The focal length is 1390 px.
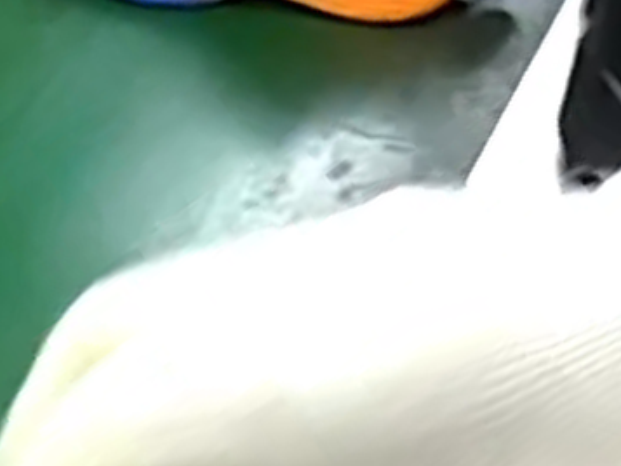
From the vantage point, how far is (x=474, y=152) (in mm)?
660

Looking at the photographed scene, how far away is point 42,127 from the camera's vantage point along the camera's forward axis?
2.316 ft

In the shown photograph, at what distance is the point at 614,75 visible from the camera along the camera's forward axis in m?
0.572

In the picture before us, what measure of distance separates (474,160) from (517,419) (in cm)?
47.5

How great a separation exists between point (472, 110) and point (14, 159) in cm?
23.2

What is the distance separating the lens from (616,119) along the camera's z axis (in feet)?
1.899

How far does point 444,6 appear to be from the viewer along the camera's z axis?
71.7 cm

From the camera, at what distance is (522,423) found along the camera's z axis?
0.614 feet

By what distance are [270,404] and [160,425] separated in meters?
0.015

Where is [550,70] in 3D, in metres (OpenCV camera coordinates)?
(0.115, -0.078, 0.667)

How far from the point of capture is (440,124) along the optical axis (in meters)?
0.680

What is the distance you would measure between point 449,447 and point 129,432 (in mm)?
43

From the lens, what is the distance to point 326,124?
2.248 feet

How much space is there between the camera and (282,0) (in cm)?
72.5

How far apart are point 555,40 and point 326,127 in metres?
0.121

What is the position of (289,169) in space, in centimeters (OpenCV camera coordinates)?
(-1.0, -3.0, 65.8)

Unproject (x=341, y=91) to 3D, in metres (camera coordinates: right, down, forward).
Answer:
(0.016, -0.073, 0.706)
